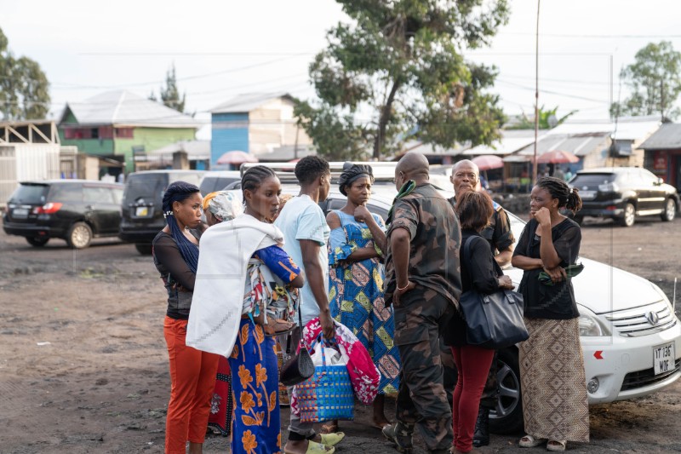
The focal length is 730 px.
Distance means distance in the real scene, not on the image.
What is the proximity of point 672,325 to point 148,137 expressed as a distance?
52.7 metres

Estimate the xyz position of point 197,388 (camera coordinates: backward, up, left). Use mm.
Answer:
(-4316, -954, 841)

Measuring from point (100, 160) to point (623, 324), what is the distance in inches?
1630

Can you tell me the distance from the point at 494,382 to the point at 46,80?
170 ft

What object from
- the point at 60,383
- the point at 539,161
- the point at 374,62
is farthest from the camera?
the point at 539,161

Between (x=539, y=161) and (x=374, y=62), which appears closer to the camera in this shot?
(x=374, y=62)

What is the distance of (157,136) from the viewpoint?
182 feet

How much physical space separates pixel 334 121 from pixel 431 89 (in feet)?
11.9

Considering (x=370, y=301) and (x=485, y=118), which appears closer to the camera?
(x=370, y=301)

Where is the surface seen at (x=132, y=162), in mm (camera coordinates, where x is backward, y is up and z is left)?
(-51062, 4512, 14516)

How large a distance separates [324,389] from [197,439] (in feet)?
2.66

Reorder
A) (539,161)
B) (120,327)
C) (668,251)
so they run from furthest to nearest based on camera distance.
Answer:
(539,161)
(668,251)
(120,327)

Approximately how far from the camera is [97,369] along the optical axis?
727cm

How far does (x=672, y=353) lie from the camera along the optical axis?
524 centimetres

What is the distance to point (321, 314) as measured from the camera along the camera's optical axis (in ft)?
14.4

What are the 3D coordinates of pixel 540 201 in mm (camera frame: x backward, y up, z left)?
(-4879, 170, -1336)

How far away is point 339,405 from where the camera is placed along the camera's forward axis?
442 centimetres

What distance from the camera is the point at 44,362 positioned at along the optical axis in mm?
7527

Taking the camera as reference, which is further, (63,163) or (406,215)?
(63,163)

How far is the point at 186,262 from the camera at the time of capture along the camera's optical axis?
4289 mm

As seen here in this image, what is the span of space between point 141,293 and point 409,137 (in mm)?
16503

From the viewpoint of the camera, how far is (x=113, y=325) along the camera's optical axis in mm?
9320

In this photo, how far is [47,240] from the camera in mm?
18266
